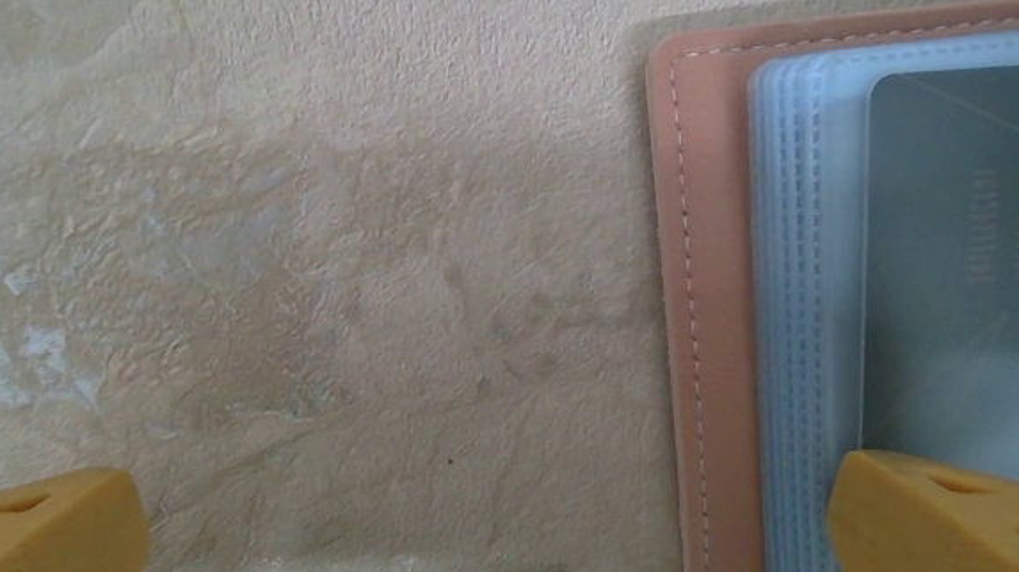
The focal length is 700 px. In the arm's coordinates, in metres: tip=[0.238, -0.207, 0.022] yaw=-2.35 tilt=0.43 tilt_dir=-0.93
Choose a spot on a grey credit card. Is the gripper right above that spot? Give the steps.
Grey credit card: at (955, 304)
Going straight down, the gripper lands at: (474, 466)
Gap right in the image ≈ 0.061 m
Gap up in the image ≈ 0.026 m
Image right, in the arm's axes = (cos(yaw), sin(yaw)) = (cos(-2.35), sin(-2.35)) = (-0.703, -0.711)
Image up, in the arm's axes = (-sin(yaw), cos(yaw)) = (0.711, -0.703)
Move = gap right · image right + gap up · image up = 0.061 · (-0.703, -0.711) + 0.026 · (0.711, -0.703) = (-0.024, -0.062) m
Goal = tip + move = (0.238, -0.207) + (-0.024, -0.062) = (0.214, -0.269) m
Length of the move = √((-0.024)² + (-0.062)²) = 0.066 m
Lined up (within 0.02 m)? 0.066 ≥ 0.02, so no
